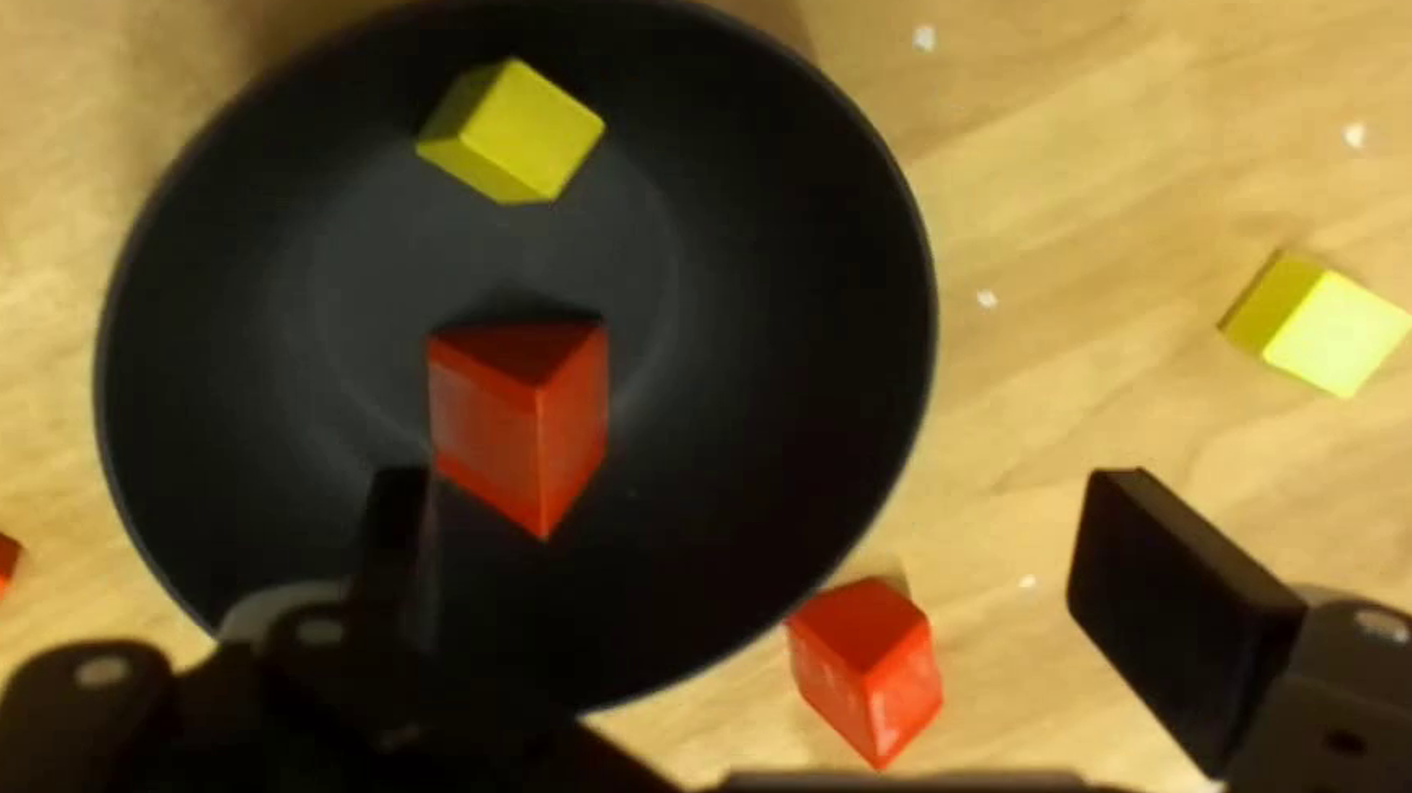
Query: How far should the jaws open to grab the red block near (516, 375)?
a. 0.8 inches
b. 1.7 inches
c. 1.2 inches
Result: b
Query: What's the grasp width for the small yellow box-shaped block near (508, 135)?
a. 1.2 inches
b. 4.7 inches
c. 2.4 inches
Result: a
